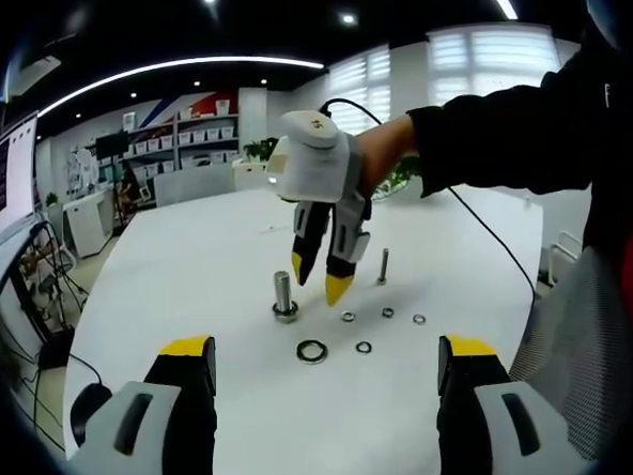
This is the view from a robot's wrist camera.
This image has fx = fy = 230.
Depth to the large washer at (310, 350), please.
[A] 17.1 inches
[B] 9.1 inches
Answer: [B] 9.1 inches
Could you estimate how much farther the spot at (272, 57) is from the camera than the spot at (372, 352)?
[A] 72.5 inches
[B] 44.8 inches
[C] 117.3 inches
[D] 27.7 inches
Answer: [C] 117.3 inches
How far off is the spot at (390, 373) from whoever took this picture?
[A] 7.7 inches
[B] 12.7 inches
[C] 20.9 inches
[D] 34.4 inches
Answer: [A] 7.7 inches
